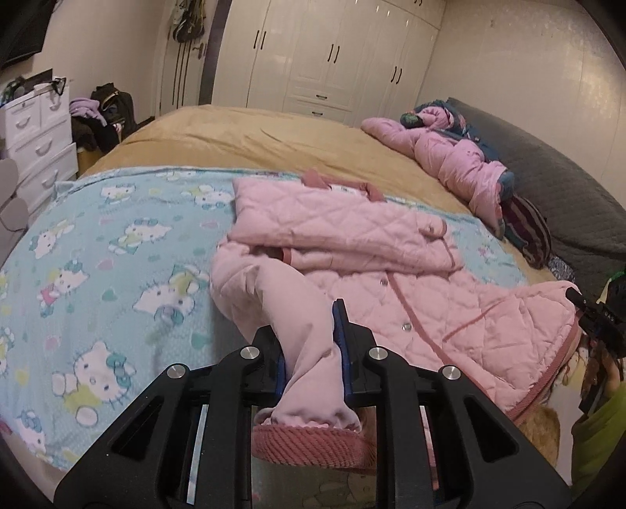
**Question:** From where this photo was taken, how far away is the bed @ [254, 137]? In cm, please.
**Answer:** 92.2 cm, roughly.

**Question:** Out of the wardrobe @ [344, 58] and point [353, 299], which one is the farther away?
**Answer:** The wardrobe @ [344, 58], I'd say.

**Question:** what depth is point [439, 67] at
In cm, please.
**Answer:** 192.4 cm.

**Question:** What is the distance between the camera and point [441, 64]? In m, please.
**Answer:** Depth: 1.880 m.

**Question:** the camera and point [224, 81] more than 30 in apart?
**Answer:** Yes.

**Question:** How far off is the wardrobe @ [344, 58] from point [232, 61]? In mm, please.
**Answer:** approx 1194 mm

